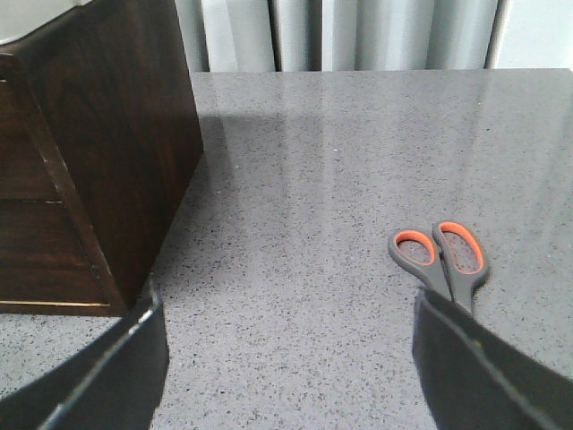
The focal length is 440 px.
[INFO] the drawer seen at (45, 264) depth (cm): 31.0
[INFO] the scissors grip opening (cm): 7.9
